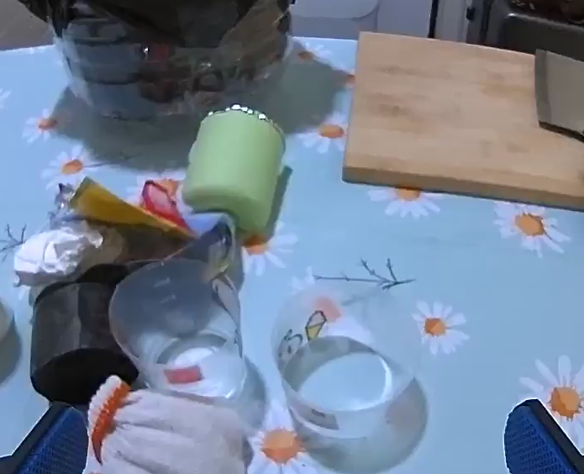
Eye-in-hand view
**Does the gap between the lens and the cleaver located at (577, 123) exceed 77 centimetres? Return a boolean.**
false

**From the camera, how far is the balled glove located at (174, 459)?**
23.7 centimetres

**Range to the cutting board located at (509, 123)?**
45.3 centimetres

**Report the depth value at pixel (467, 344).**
32.2 centimetres

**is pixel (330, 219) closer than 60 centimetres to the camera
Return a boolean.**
true

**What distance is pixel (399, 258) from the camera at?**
37.2 centimetres

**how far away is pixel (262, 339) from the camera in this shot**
33.2 centimetres

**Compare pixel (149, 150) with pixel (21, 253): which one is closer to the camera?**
pixel (21, 253)

